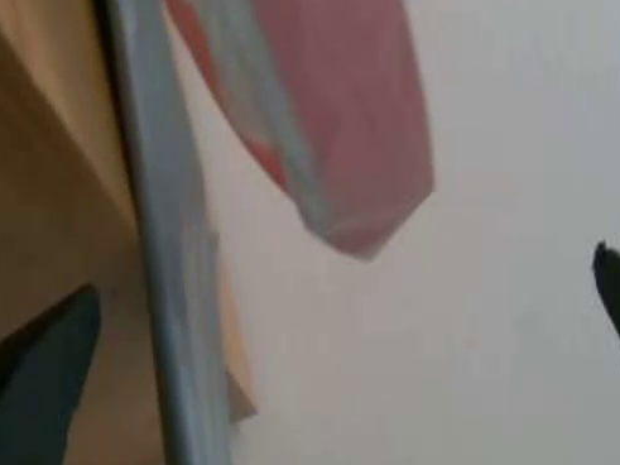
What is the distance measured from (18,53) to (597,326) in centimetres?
35.8

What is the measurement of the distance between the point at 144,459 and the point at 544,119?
29.1 cm

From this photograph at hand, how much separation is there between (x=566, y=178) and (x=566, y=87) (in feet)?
0.163

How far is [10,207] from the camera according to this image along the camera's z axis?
10.8 centimetres

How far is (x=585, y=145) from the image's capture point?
0.396 m

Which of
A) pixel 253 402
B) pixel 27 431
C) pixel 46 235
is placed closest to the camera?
pixel 27 431

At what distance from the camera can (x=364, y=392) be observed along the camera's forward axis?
0.359 m

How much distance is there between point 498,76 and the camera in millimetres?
410

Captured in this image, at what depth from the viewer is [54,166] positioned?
103mm

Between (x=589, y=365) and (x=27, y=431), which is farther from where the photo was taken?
(x=589, y=365)

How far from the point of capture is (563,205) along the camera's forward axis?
0.386 metres

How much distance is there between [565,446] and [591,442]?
15mm

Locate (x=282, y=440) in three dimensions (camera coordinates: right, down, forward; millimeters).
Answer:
(-16, 89, 353)

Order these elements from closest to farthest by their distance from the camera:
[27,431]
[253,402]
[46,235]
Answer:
[27,431] → [46,235] → [253,402]

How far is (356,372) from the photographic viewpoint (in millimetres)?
362

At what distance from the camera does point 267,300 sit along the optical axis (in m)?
0.374

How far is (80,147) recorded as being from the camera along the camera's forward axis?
0.102 metres

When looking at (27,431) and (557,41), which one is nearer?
(27,431)

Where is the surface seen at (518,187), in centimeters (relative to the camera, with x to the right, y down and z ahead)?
(13.2, -2.1, 39.0)

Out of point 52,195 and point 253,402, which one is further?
point 253,402

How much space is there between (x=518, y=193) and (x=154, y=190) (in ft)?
0.996

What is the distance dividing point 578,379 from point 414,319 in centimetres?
9.8

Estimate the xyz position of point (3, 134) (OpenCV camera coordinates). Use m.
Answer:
(-0.047, -0.011, 0.092)
